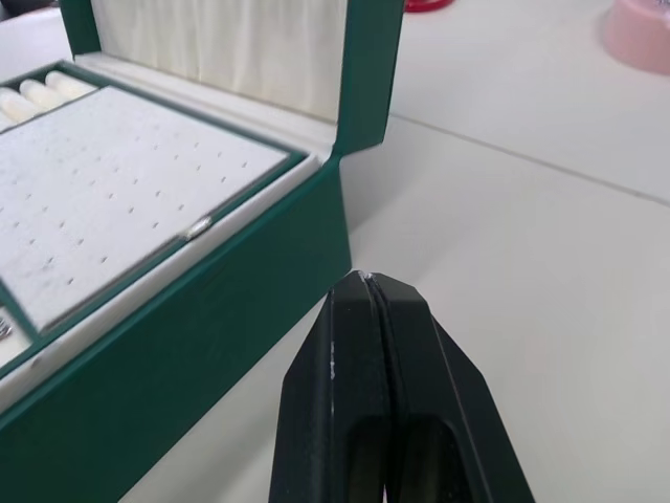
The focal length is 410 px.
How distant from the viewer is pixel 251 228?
0.124m

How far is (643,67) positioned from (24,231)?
0.379 metres

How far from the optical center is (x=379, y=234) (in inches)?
7.71

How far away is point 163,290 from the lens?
0.363 ft

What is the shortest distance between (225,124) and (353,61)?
61 millimetres

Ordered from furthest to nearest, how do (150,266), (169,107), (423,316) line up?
(169,107)
(150,266)
(423,316)

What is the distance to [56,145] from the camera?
17.0 cm

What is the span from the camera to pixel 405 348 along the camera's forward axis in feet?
0.214

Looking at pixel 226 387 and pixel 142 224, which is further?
pixel 226 387

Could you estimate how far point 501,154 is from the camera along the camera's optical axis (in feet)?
0.763

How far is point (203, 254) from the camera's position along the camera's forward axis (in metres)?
0.117

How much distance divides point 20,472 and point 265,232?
0.275 feet

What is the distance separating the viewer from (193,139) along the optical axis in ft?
0.518

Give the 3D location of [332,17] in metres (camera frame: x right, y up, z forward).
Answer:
(0.000, 0.085, 0.148)

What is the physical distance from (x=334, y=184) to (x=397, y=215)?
0.214 ft

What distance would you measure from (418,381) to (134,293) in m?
0.079

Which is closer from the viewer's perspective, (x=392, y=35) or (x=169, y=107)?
(x=392, y=35)

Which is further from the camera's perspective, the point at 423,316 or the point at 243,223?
the point at 243,223

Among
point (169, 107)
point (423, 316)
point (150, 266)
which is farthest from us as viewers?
point (169, 107)

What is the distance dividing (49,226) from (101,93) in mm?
103

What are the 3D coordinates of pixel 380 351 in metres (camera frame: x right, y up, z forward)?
(0.007, -0.016, 0.065)

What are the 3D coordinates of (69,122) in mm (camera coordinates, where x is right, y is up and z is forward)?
(-119, 58, 184)

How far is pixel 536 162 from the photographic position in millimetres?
225
